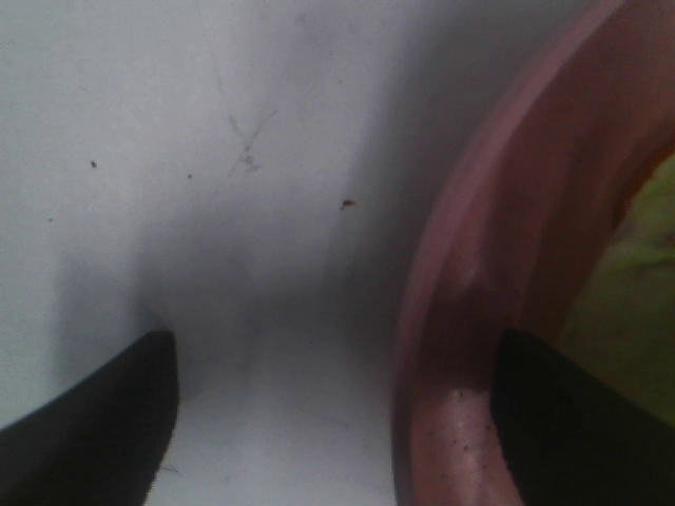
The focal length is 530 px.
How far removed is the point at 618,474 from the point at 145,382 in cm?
8.0

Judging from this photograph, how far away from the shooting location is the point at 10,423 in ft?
0.410

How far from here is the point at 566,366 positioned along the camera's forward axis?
0.099 meters

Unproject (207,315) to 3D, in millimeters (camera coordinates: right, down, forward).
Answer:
(-30, 19, 123)

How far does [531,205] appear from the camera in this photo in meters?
0.113

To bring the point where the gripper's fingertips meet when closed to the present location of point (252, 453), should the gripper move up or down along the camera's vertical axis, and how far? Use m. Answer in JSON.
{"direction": "down", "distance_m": 0.025}

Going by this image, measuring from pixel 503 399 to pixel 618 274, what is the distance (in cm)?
3.6

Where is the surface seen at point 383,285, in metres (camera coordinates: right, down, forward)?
(0.011, 0.013, 0.127)

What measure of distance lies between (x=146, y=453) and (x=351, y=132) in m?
0.077

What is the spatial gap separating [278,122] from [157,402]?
63 mm

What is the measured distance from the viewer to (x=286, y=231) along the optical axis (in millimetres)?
120

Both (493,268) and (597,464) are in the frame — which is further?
(493,268)

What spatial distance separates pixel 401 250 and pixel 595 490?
0.061m

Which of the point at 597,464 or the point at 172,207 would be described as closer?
the point at 597,464

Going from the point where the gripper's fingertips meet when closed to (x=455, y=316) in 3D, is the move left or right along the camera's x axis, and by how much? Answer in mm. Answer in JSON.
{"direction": "right", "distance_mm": 26}

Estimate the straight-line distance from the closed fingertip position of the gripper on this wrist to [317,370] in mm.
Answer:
12

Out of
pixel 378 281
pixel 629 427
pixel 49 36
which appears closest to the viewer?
pixel 629 427

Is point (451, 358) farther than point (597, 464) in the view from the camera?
Yes

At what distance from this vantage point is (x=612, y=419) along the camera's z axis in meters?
0.081

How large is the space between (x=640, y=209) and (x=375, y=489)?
3.76 inches

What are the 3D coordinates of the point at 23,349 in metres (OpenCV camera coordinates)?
(-0.071, 0.027, 0.121)

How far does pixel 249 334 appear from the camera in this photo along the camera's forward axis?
12.6 centimetres

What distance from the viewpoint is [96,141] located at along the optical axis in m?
0.111

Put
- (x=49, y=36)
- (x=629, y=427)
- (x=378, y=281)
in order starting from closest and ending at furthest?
(x=629, y=427) → (x=49, y=36) → (x=378, y=281)

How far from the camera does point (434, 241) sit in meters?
0.118

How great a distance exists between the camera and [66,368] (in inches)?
4.84

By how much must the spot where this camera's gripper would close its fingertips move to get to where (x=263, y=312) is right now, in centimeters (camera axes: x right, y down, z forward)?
(-1.8, -1.2, 0.5)
